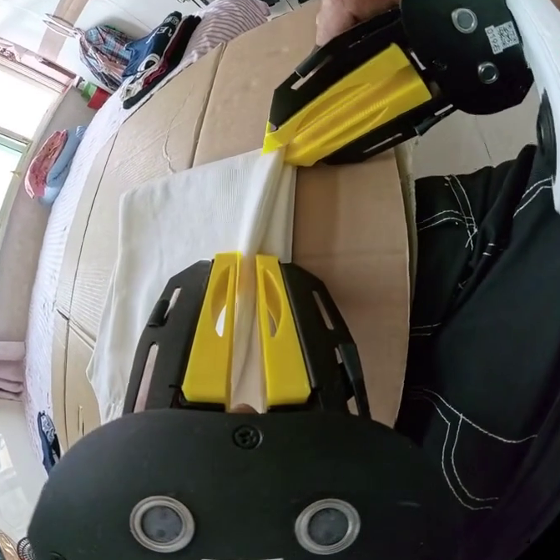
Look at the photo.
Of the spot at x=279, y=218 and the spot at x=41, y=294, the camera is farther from the spot at x=41, y=294.
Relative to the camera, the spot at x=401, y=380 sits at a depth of 7.7 inches.
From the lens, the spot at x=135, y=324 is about 14.1 inches away.
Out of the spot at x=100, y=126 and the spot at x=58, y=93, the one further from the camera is the spot at x=58, y=93.
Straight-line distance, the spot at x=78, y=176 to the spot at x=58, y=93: 102.0 inches.
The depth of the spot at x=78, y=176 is 46.1 inches.
